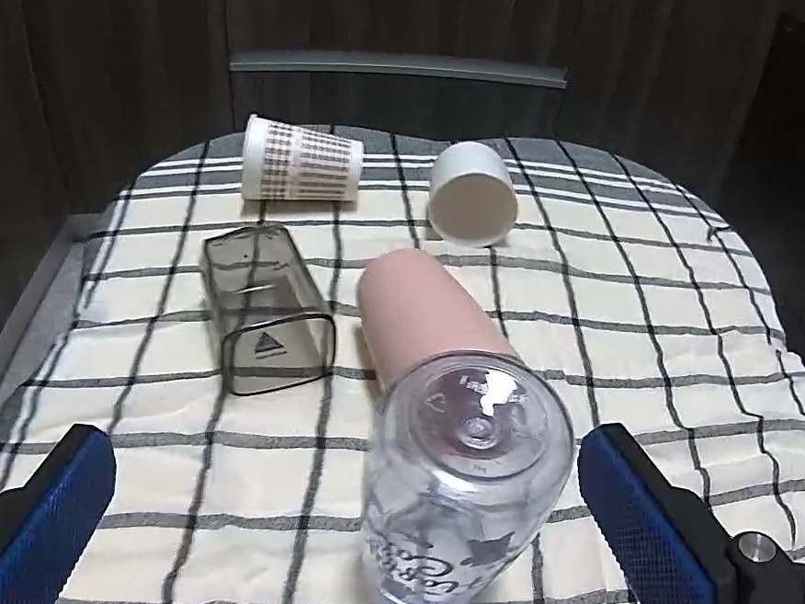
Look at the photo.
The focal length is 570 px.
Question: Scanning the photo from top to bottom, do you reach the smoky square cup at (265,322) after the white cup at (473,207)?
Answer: Yes

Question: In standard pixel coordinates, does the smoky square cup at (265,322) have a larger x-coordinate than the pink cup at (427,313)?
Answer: No

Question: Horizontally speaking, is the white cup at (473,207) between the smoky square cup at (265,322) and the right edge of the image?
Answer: Yes

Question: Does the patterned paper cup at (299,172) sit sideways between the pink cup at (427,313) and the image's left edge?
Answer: Yes

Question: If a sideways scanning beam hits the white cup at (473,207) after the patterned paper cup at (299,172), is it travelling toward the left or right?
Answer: Right

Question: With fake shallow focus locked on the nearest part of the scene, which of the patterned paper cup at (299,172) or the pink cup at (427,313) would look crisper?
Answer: The pink cup

